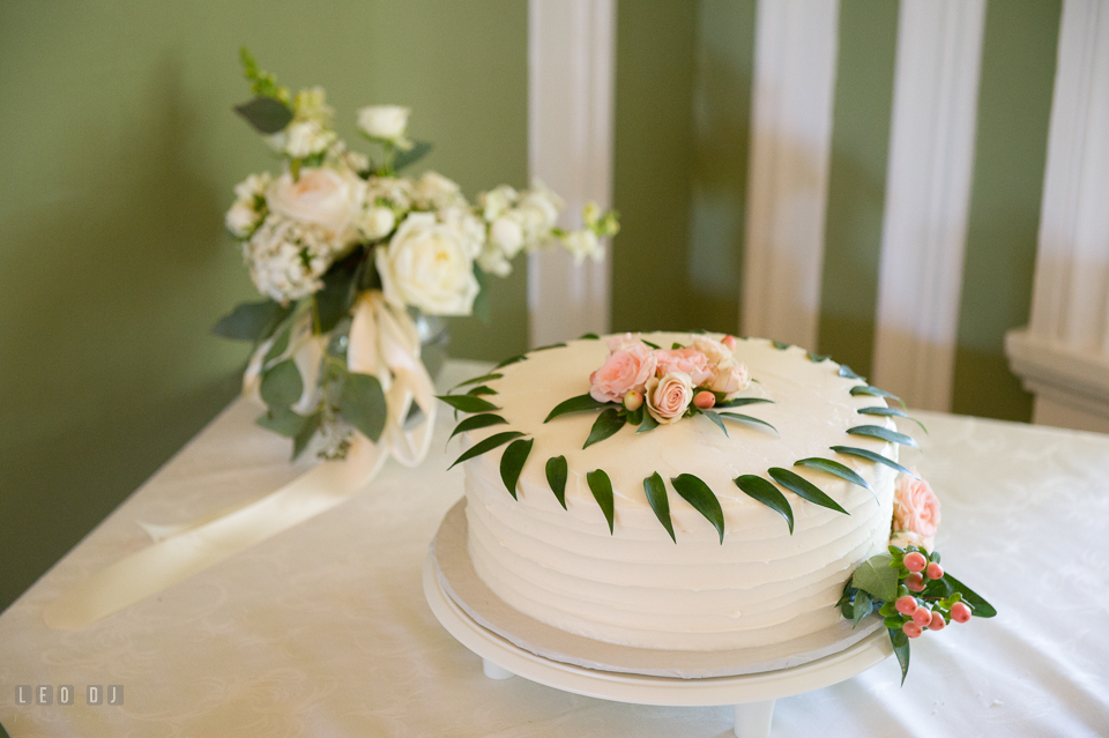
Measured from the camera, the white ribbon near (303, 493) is 0.988 m away.
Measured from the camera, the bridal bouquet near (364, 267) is 1.013 m away.
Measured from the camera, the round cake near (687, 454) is 0.749 m away.
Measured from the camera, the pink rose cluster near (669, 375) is 0.773 m away.
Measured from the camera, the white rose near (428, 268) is 0.971 m away.
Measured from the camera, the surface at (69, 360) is 0.966 m away.
